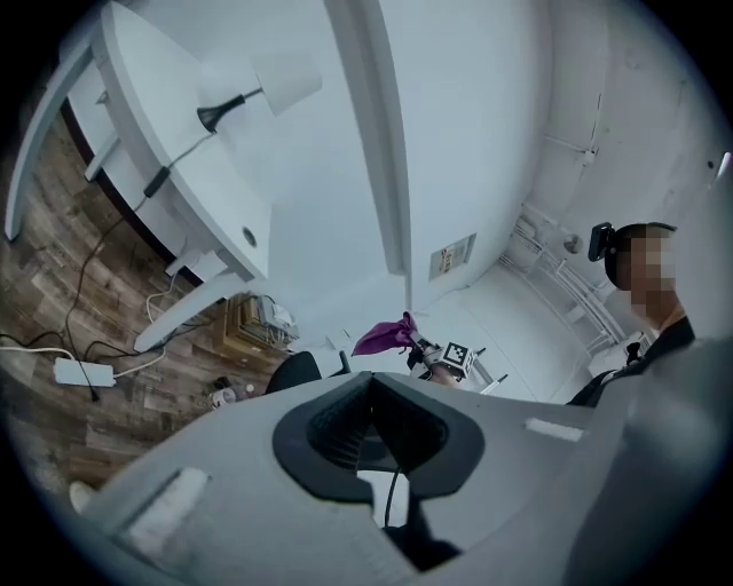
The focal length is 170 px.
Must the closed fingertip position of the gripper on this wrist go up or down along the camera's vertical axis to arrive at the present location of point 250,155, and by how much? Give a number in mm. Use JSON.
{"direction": "up", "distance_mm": 635}

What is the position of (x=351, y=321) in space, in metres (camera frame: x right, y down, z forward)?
(-0.179, 0.347, 1.771)

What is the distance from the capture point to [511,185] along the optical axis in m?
1.165

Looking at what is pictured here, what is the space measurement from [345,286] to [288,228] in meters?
0.666

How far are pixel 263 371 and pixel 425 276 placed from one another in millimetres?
1615

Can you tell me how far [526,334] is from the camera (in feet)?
5.391

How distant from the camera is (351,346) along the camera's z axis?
187.3 cm

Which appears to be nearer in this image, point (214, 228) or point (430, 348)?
point (214, 228)

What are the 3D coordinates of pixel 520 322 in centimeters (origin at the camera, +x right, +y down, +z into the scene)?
(189.4, 43.3, 173.5)

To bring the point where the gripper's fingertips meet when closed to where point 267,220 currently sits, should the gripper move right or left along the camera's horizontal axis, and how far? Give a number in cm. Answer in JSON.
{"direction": "left", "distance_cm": 40.3}

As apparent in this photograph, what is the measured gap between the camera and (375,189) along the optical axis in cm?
93.1

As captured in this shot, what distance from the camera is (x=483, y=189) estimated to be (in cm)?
108.4

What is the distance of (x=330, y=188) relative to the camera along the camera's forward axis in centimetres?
83.2

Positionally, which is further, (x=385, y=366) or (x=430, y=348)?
(x=385, y=366)

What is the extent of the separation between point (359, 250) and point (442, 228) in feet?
2.113

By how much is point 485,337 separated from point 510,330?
1.205ft

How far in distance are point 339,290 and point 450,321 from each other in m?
1.362

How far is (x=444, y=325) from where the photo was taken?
1.901 meters

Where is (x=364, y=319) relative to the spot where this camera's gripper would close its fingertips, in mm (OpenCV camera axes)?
(-47, 299, 1755)

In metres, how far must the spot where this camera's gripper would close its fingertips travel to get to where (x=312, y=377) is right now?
0.893

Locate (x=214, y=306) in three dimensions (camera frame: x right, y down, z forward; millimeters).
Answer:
(-1050, 128, 957)

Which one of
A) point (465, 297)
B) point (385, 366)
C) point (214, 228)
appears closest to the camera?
point (214, 228)

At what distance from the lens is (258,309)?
98.6 centimetres

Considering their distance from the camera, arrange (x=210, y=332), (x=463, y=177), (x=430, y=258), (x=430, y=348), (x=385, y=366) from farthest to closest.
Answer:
(x=385, y=366) → (x=430, y=258) → (x=463, y=177) → (x=210, y=332) → (x=430, y=348)

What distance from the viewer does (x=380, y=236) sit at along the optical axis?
3.956 ft

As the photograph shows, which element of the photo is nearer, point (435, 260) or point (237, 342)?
point (237, 342)

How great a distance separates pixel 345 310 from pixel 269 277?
2.513ft
